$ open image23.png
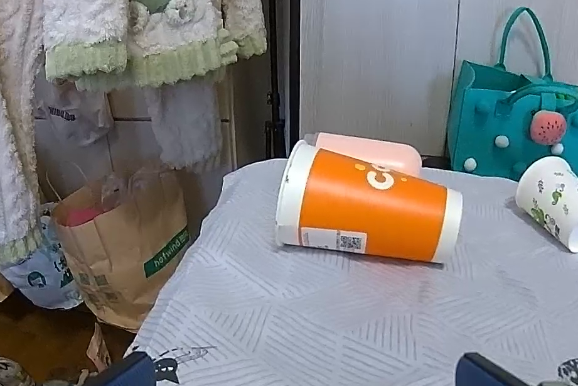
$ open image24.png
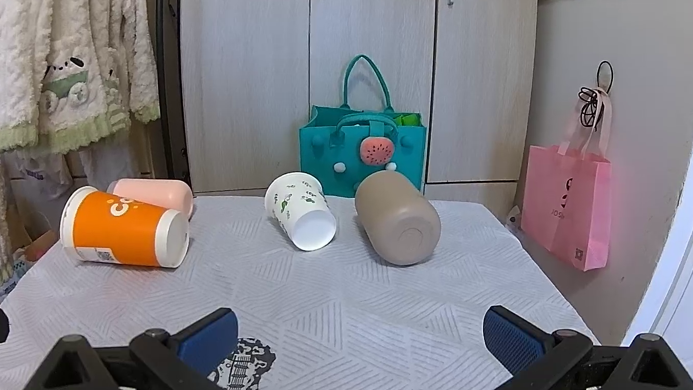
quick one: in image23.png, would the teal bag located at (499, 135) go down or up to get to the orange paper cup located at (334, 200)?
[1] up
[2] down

[2]

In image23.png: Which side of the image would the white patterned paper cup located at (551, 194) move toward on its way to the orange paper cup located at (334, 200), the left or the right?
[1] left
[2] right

[1]

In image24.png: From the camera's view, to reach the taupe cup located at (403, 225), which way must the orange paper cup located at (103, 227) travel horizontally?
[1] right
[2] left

[1]

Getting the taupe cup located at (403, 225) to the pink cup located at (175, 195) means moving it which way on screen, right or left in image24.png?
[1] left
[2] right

[1]

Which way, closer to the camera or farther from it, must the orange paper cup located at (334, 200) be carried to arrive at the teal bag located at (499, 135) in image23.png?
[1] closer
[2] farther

[2]

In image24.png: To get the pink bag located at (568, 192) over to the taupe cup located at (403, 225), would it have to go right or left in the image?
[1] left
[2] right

[1]

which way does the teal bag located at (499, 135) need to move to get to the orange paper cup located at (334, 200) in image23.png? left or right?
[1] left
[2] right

[1]

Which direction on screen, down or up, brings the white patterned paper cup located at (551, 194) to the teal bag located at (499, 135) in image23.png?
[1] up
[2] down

[1]

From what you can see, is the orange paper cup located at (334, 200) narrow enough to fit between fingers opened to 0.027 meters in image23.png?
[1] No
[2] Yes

[1]

